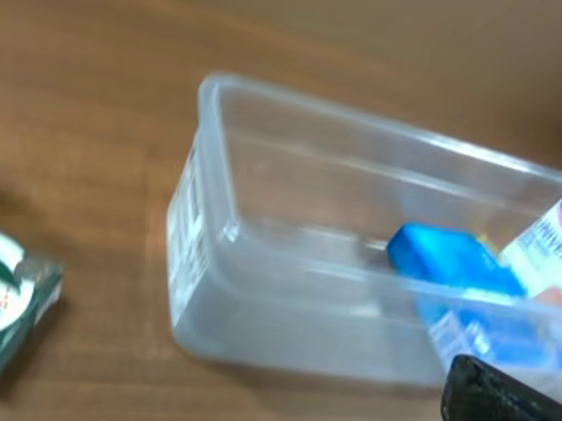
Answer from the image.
<question>Between pixel <420, 141> and pixel <506, 126>, which is further from where the shot was taken?</question>
<answer>Pixel <506, 126>.</answer>
<question>Pixel <484, 83> and pixel <34, 397>: which one is nearer to the camera?</question>
<answer>Pixel <34, 397>.</answer>
<question>Relative to the camera, is pixel <163, 235> nearer than pixel <353, 23>? (Y/N)</question>
<answer>Y.</answer>
<question>is pixel <307, 70> closer than 80 centimetres to the camera
(Y/N)</question>
<answer>Y.</answer>
<question>What is the true 3D distance from pixel <484, 83> to pixel <353, 23>?</question>
<answer>23.1 centimetres.</answer>
